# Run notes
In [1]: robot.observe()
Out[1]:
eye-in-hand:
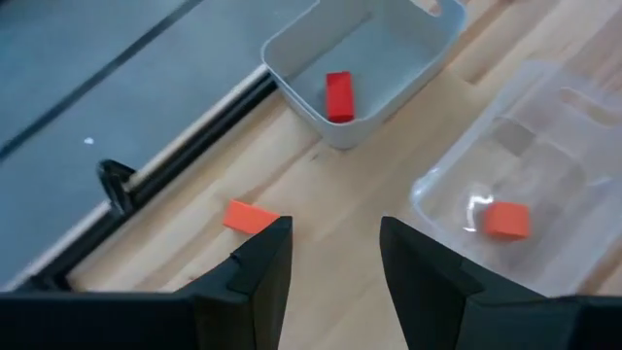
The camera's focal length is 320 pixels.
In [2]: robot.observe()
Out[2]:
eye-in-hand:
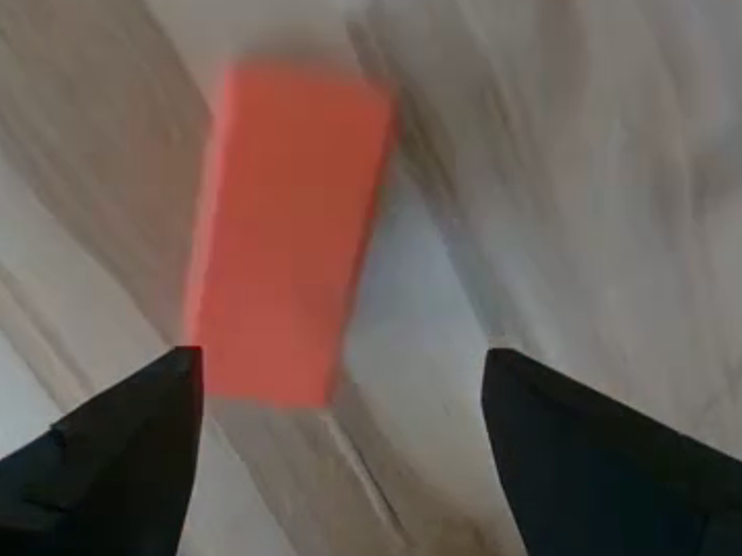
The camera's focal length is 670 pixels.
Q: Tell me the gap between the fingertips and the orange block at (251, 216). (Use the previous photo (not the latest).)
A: Approx. 24.1 cm.
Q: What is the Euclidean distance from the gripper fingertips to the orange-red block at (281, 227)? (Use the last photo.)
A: Approx. 3.2 cm.
